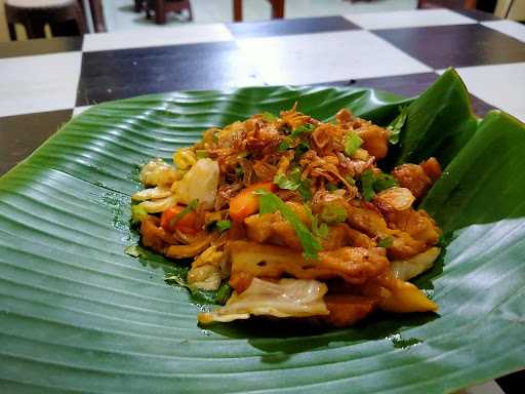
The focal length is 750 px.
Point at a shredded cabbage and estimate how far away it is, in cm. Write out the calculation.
Location: (273, 301)
Opposite edges: (199, 314), (327, 290)
Size in pixels = sqrt((327 - 199)^2 + (314 - 290)^2) = 130 px
Actual size ≈ 6.2 cm
Depth = focal length * actual size / size in pixels = 750 * 6.2 / 130 = 35.8 cm
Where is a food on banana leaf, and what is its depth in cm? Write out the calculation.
Location: (294, 220)
Opposite edges: (134, 198), (439, 238)
Size in pixels = sqrt((439 - 134)^2 + (238 - 198)^2) = 308 px
Actual size ≈ 16.2 cm
Depth = focal length * actual size / size in pixels = 750 * 16.2 / 308 = 39.4 cm
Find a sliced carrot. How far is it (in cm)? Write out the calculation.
Location: (247, 201)
Opposite edges: (230, 217), (270, 182)
Size in pixels = sqrt((270 - 230)^2 + (217 - 182)^2) = 53 px
Actual size ≈ 2.8 cm
Depth = focal length * actual size / size in pixels = 750 * 2.8 / 53 = 39.6 cm
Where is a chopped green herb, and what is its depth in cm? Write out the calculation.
Location: (292, 220)
Opposite edges: (259, 190), (317, 251)
Size in pixels = sqrt((317 - 259)^2 + (251 - 190)^2) = 84 px
Actual size ≈ 4.1 cm
Depth = focal length * actual size / size in pixels = 750 * 4.1 / 84 = 36.6 cm
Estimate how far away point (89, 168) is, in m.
0.446
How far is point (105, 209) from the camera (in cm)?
42.5
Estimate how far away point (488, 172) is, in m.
0.406
